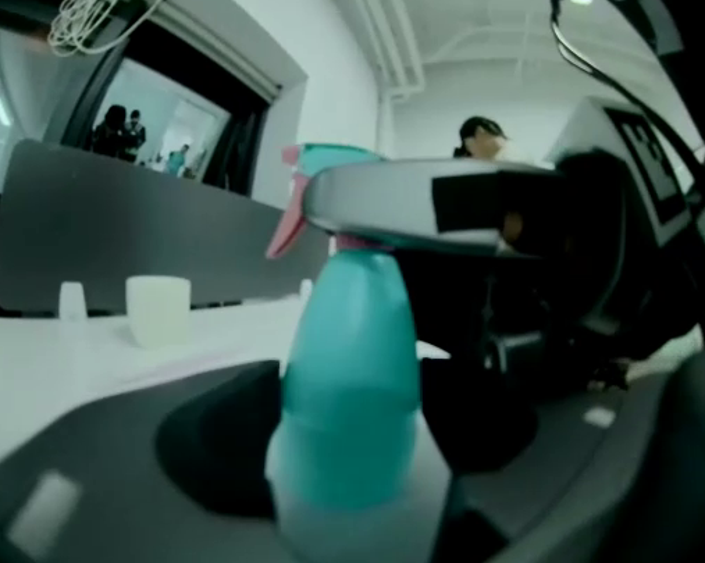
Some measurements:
At what distance from the camera does point (462, 170) appear? Answer in a sentence. The camera sees point (462, 170) at a depth of 6.6 cm.
does point (459, 170) sit closer to the lens than point (255, 170) does
Answer yes or no. yes
Which one is more distant from the lens: point (224, 200) or point (410, 171)? Answer in a sentence. Seen from the camera, of point (224, 200) and point (410, 171) the further one is point (224, 200).
Can you tell how far point (191, 277) is from the camera? Answer in a sentence. The distance between the camera and point (191, 277) comes out to 33.8 cm.
From where this photo was taken, how far away is point (342, 392)? Answer in a sentence. Point (342, 392) appears at a camera distance of 7.3 cm.
need distance point (255, 170) to point (410, 171)
Answer in a sentence. Point (255, 170) and point (410, 171) are 101.6 cm apart.
